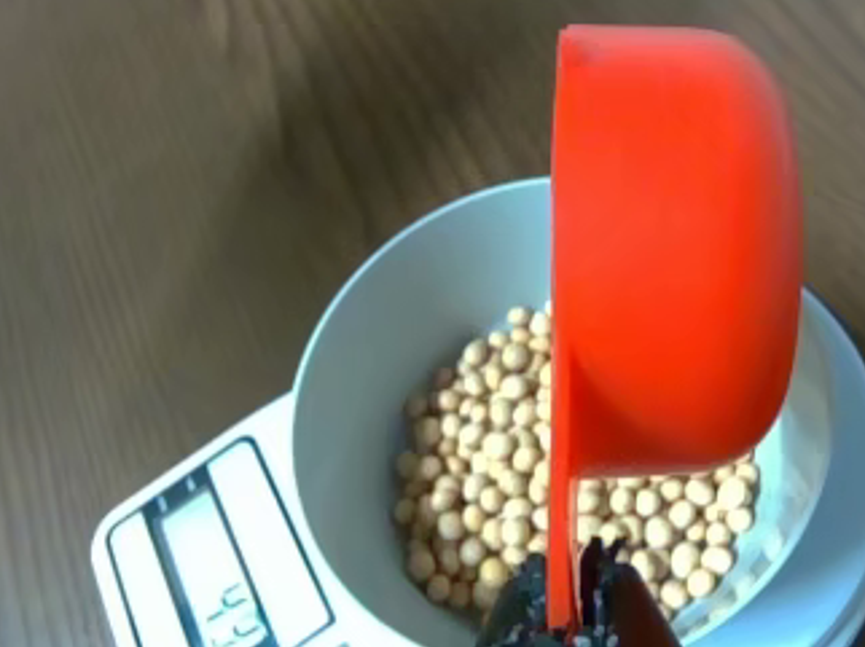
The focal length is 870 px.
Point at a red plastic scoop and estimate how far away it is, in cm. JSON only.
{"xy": [672, 165], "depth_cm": 9.8}
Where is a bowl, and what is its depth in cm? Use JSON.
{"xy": [433, 291], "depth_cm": 22.9}
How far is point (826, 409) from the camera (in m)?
0.177
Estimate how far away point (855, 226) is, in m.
0.300
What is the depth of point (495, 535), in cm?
21.0
